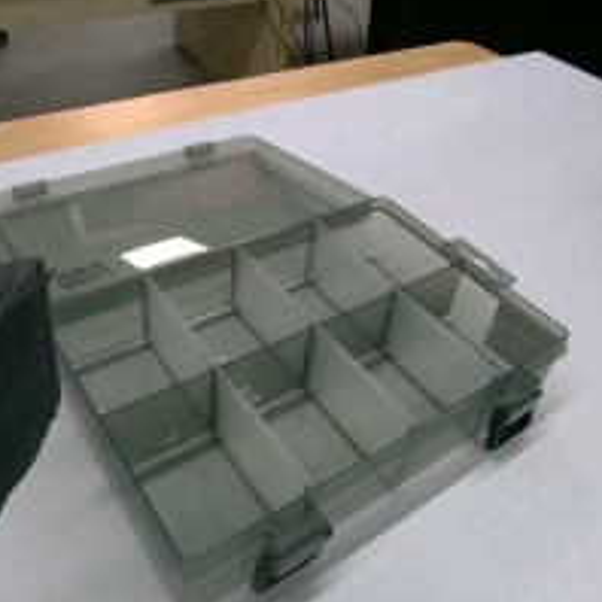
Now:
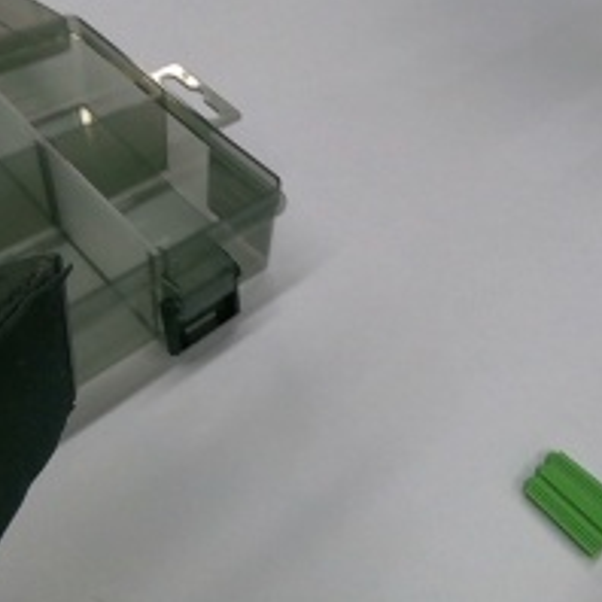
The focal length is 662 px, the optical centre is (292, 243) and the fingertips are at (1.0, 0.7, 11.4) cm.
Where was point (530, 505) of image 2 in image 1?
out of view
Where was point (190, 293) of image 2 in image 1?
[514, 405]
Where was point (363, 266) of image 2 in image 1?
out of view
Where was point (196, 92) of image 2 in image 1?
[478, 258]
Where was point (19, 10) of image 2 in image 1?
[322, 184]
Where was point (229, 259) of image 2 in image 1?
[537, 385]
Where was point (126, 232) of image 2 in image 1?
[469, 359]
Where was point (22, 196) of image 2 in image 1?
[350, 325]
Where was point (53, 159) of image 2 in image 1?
[403, 302]
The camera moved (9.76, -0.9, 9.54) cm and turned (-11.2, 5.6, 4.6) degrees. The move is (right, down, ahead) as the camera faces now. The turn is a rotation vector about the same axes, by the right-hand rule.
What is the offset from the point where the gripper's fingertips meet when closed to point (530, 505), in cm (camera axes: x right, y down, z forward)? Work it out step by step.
In image 1: out of view, so can't triangulate
Depth ≈ 19.0 cm
Right of the camera = (x - centre x) * depth / focal length = (530 - 292) * 19.0 / 662 = 6.8 cm
Down from the camera = (y - centre y) * depth / focal length = (505 - 243) * 19.0 / 662 = 7.5 cm
Offset = (right, down, depth) - fingertips = (6.8, 7.5, 19.0) - (1.0, 0.7, 11.4) = (5.8, 6.8, 7.6) cm
Between the fingers? no
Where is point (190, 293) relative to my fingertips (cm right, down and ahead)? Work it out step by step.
In image 1: (514, 405)
Lens distortion: small
Without the rotation = (514, 405) rotated by (11.2, -5.6, -4.6) degrees = (446, 255)
Shift in x = 446 - 190 = 256 px
Pixels from centre = 446 - 292 = 154 px
Depth = (focal length * move right - pixels from centre * move ahead) / shift = (662 * 9.76 - 154 * 9.54) / 256 = (6461.12 - 1469.16) / 256 = 4991.96 / 256 = 19.5 cm
Right of the camera = (x - centre x) * depth / focal length = (190 - 292) * 19.5 / 662 = -3.0 cm
Down from the camera = (y - centre y) * depth / focal length = (293 - 243) * 19.5 / 662 = 1.5 cm
Offset = (right, down, depth) - fingertips = (-3.0, 1.5, 19.5) - (1.0, 0.7, 11.4) = (-4.0, 0.8, 8.1) cm
Between the fingers? no
